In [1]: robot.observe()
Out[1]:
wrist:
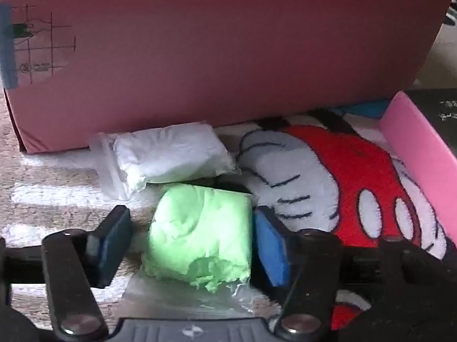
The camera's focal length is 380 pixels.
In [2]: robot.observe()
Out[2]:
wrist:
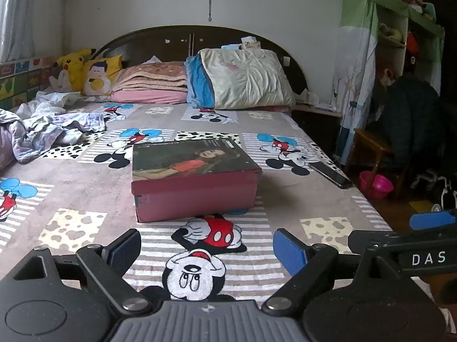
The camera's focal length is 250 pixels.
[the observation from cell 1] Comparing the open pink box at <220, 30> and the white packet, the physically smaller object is the white packet.
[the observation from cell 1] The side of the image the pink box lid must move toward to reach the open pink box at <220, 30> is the left.
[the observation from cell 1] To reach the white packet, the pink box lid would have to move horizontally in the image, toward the left.
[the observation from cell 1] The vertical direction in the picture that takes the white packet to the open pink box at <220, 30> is up.
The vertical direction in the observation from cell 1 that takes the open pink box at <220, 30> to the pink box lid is down.
